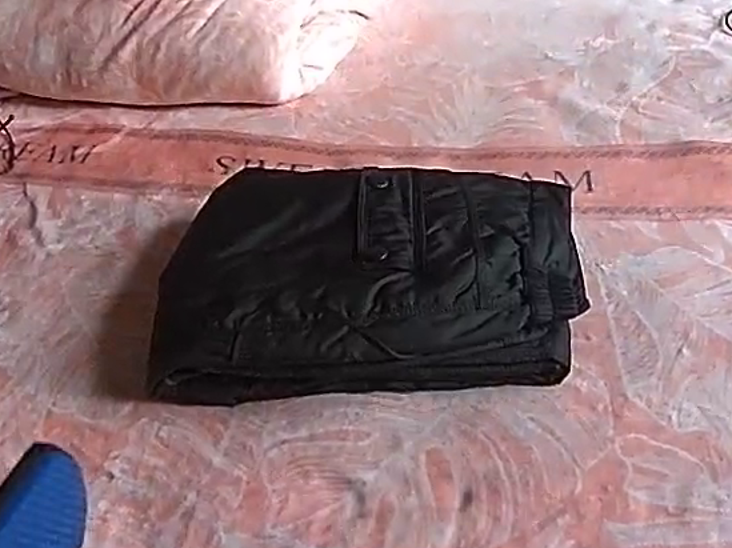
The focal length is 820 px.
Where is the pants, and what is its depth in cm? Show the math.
Position in the image: (370, 287)
Edges: (159, 287), (584, 287)
Span in the image = 584 − 159 = 425 px
Actual span ≈ 33.9 cm
Depth = focal length × actual span / span in the image = 820 × 33.9 / 425 = 65.4 cm
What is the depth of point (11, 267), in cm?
77.7
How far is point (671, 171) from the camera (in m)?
0.847
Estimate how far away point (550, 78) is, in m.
1.042
